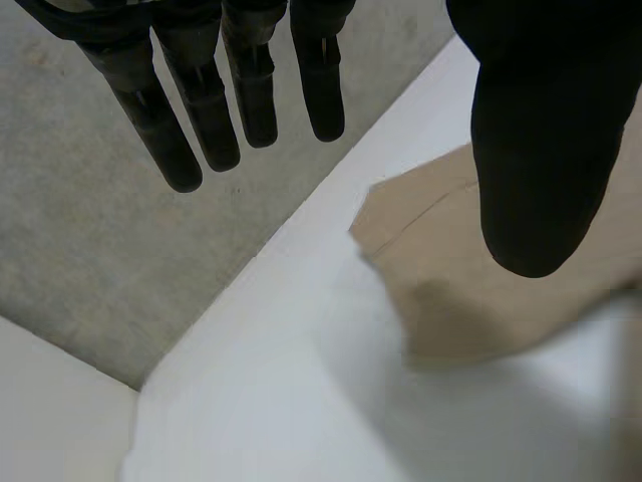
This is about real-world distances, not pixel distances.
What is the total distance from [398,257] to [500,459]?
7.71 inches

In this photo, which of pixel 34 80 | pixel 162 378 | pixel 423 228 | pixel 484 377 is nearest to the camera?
pixel 484 377

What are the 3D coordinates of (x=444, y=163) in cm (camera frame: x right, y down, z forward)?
(12.7, -8.4, 40.7)

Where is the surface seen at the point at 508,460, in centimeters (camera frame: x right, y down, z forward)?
(9.3, 10.8, 19.4)

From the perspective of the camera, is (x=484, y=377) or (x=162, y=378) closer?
(x=484, y=377)

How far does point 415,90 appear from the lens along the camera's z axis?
2.146ft

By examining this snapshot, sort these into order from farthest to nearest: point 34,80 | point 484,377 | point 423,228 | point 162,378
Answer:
1. point 162,378
2. point 34,80
3. point 423,228
4. point 484,377

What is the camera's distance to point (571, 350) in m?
0.21

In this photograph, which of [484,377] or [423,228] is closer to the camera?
[484,377]

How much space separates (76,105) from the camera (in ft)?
1.78

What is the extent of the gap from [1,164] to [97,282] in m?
0.20

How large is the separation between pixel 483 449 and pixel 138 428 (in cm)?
50.6

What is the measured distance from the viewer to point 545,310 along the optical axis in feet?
0.76

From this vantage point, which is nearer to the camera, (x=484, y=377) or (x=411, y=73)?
(x=484, y=377)

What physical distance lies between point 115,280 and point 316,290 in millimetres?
363

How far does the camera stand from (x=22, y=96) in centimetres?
52.1

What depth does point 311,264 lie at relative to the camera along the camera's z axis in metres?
0.49

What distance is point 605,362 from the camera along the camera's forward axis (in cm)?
19.3

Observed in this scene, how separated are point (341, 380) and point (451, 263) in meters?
0.13

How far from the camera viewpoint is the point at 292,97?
0.64m

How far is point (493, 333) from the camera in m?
0.25

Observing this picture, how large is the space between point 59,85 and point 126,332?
378 mm

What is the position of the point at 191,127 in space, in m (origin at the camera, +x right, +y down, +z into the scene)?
(-0.199, -0.179, 0.597)
